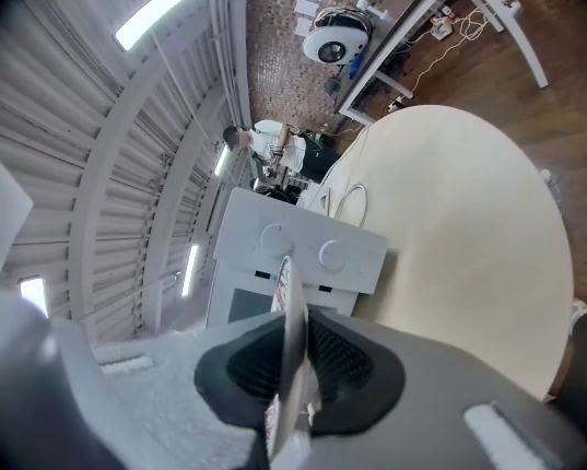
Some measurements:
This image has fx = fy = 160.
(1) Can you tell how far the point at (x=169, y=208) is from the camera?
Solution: 2.41 m
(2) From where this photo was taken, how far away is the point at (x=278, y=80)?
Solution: 2.43 m
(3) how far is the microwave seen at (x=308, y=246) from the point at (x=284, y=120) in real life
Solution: 4.42 m
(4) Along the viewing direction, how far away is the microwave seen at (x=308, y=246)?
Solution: 0.21 m
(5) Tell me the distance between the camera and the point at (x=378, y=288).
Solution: 0.24 m
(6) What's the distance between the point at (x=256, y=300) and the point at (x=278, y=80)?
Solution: 3.74 m
